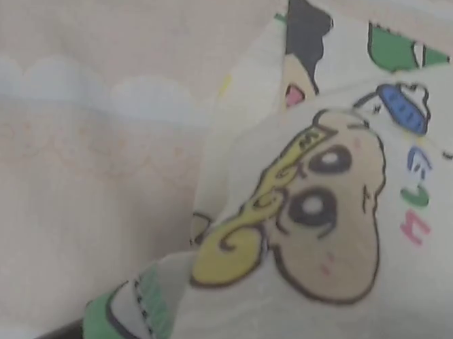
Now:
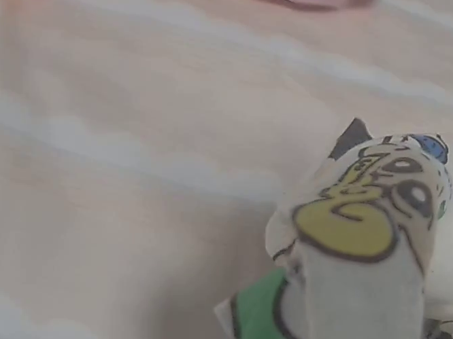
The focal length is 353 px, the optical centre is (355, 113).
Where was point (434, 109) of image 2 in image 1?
out of view
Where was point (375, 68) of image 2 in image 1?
out of view
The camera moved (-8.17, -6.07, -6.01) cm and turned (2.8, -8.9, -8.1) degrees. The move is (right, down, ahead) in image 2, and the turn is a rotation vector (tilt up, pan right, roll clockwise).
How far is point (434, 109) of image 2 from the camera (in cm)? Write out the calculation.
Match in image 1: out of view, so can't triangulate
Depth ≈ 20.5 cm
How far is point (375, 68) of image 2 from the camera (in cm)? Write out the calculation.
Match in image 1: out of view, so can't triangulate
Depth ≈ 20.4 cm
